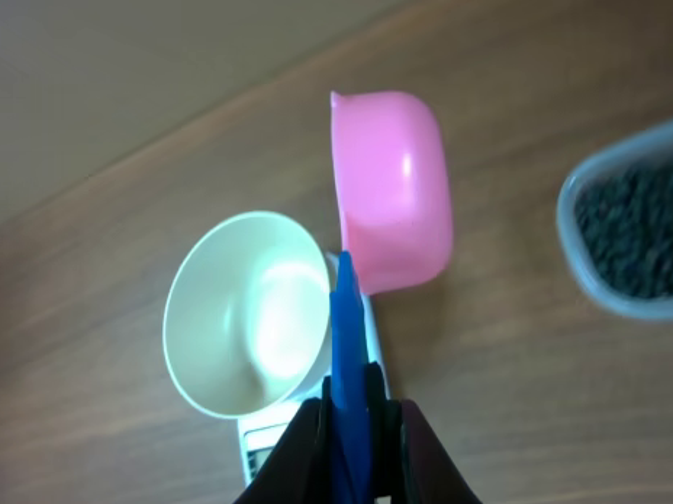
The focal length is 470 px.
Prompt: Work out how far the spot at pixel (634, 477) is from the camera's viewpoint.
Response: Approx. 12.2 in.

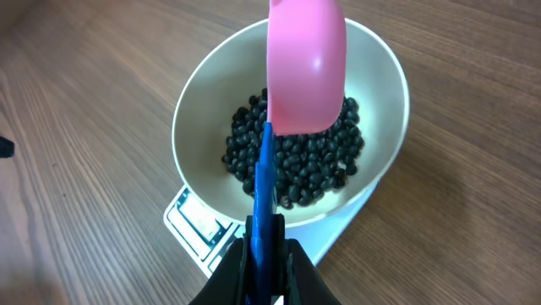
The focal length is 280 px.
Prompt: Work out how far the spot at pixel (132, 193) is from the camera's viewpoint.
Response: Approx. 13.2 in.

